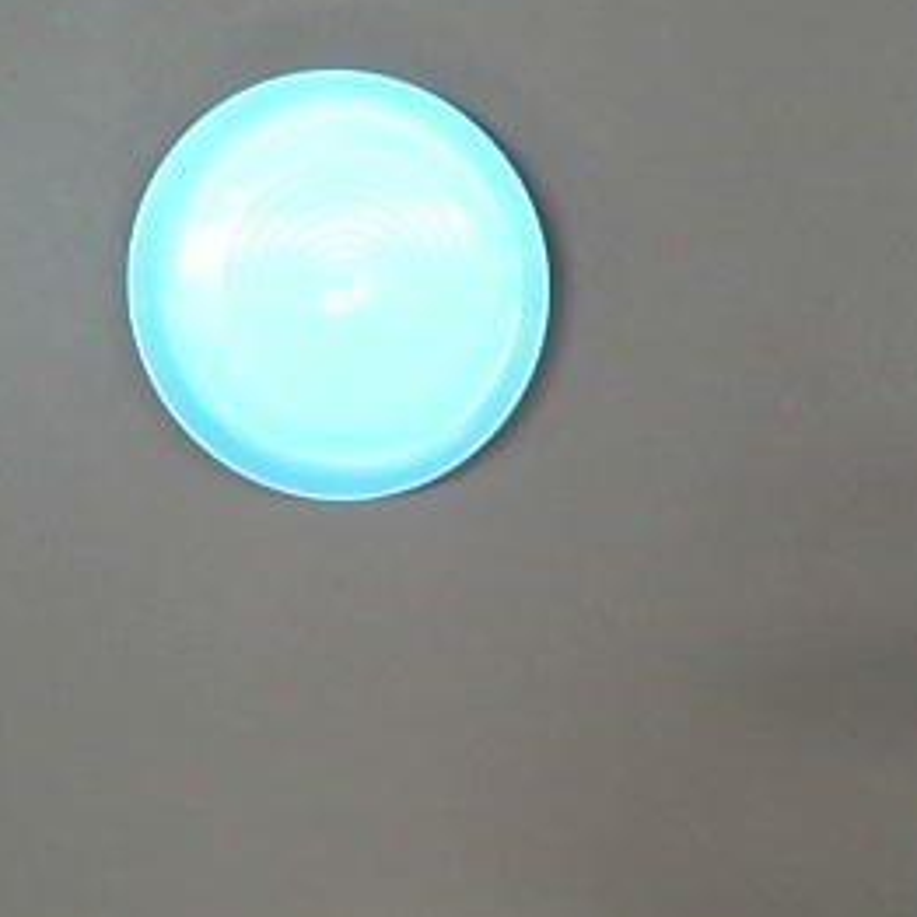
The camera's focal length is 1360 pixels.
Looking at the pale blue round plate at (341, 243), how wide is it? Approximately 0.184 meters
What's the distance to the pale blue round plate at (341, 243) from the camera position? Approximately 0.597 meters
